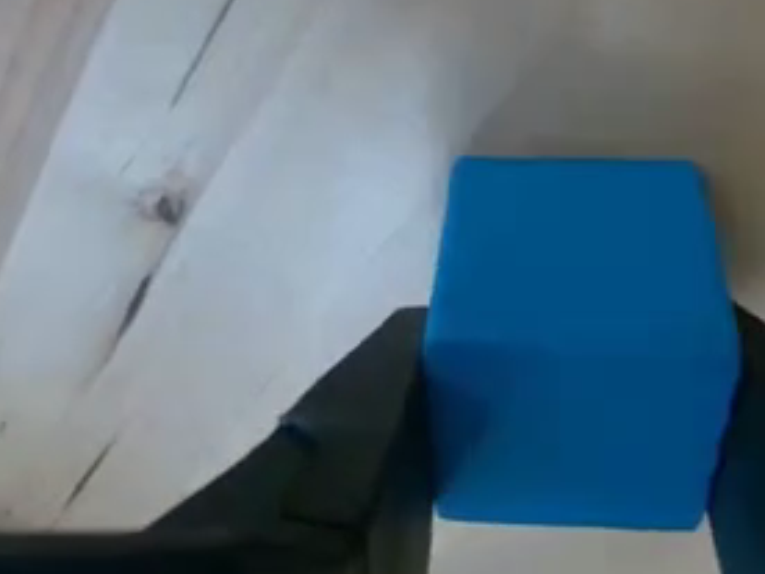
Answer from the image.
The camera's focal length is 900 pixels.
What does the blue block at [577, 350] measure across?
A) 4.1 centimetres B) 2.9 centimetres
B)
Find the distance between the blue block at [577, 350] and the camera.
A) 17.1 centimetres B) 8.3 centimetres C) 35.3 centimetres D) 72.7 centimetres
B)
